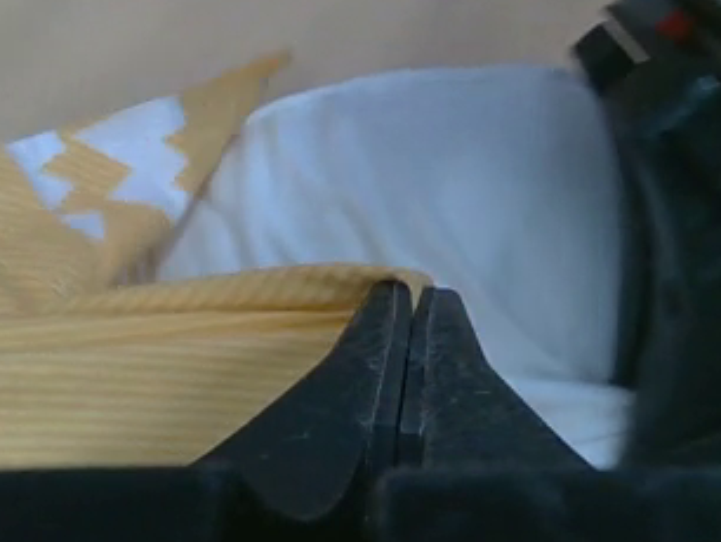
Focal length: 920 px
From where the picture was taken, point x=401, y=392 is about 0.099 metres away.
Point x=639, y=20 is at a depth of 0.177 metres.
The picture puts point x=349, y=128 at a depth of 0.307 metres.
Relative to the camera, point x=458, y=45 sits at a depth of 0.385 metres.
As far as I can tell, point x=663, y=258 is 0.170 metres from the camera.
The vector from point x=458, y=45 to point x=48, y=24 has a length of 0.161 metres.
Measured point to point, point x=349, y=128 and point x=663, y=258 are 0.156 metres apart.
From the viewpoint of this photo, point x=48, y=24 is 0.346 metres away.
